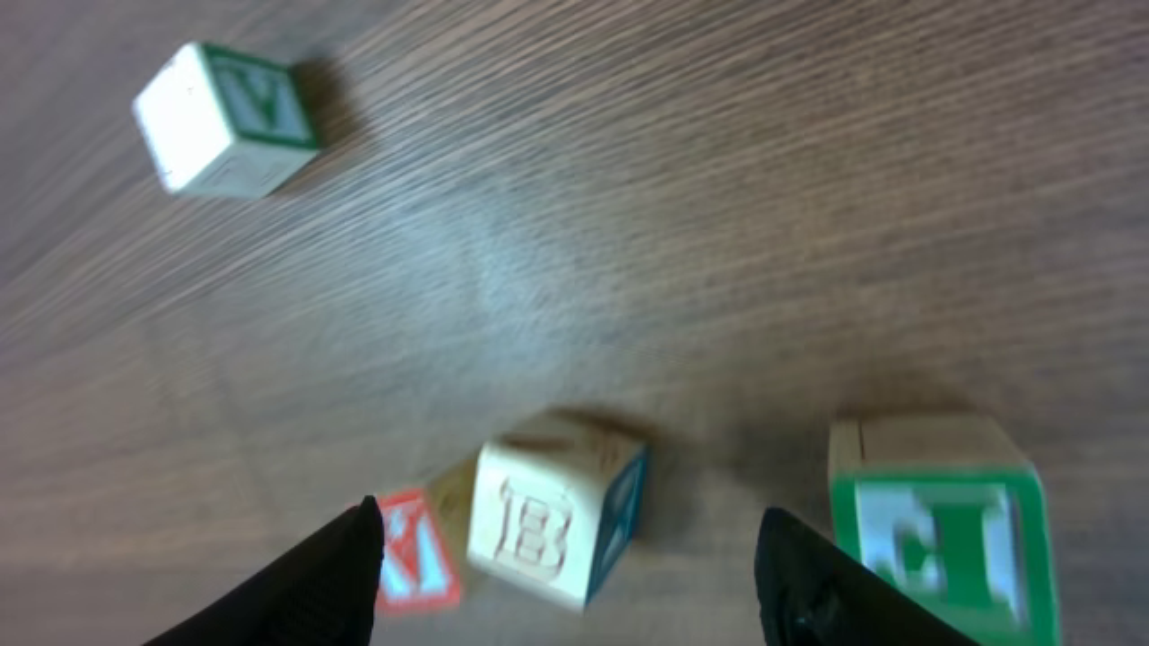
- the small pale wooden cube at (221, 117) width estimate: 42 mm.
- estimated 3D distance, the small pale wooden cube at (221, 117) to the red-lettered block at (424, 575): 127 mm.
